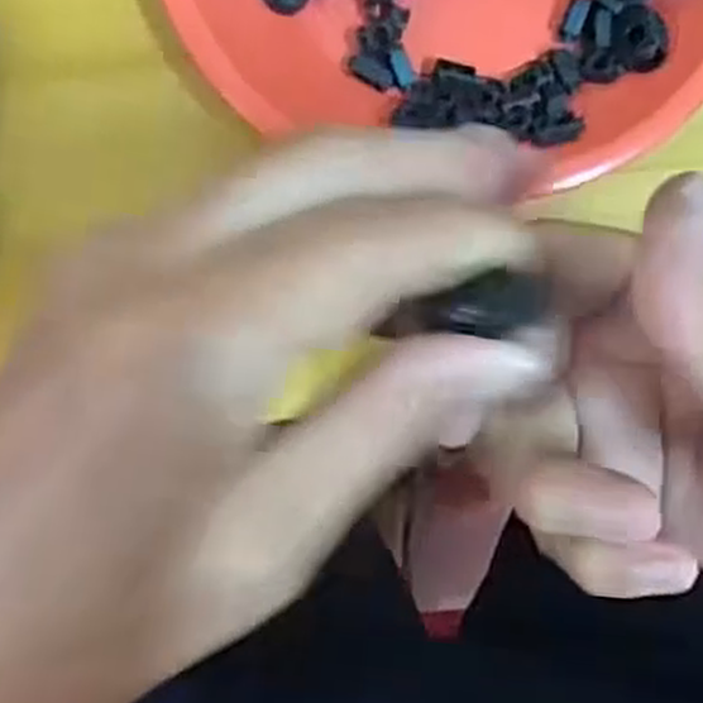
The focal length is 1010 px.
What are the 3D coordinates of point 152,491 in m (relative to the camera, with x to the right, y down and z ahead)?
(-0.031, 0.022, 0.166)

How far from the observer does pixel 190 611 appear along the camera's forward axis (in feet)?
0.588

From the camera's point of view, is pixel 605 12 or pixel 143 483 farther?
pixel 605 12

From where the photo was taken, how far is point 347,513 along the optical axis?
0.622 feet

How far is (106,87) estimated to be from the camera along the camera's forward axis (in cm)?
35.3

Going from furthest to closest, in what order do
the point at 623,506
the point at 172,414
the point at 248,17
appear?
the point at 248,17 > the point at 623,506 > the point at 172,414

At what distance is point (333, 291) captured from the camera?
0.578 feet

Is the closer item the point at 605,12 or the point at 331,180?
the point at 331,180

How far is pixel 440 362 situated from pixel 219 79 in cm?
15.4

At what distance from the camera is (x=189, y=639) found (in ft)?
0.595

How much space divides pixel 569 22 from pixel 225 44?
0.374 feet

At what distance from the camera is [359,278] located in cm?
17.8

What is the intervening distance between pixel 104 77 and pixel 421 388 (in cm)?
21.8

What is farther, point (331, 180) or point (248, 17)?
point (248, 17)

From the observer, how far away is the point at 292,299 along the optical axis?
17.3 cm

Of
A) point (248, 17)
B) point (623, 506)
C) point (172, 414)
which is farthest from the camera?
point (248, 17)

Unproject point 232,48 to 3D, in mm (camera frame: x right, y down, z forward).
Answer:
(-37, -94, 310)

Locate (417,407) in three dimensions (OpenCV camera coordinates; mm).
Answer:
(12, 10, 190)

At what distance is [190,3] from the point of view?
30.4 centimetres

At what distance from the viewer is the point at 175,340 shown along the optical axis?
0.538 ft

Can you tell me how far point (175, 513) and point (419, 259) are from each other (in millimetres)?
61

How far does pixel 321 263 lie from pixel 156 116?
204 millimetres
